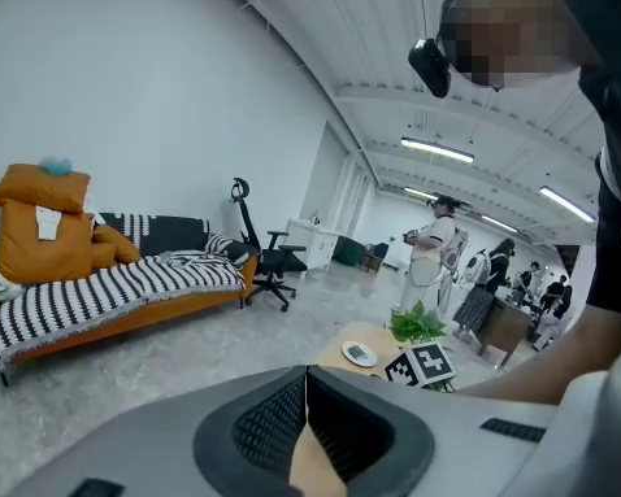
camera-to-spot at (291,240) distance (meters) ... 2.9
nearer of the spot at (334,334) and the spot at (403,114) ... spot at (334,334)
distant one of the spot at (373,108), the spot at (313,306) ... spot at (373,108)
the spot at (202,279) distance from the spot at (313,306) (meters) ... 1.3
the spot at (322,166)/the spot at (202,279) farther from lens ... spot at (322,166)
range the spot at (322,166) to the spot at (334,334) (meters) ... 2.8
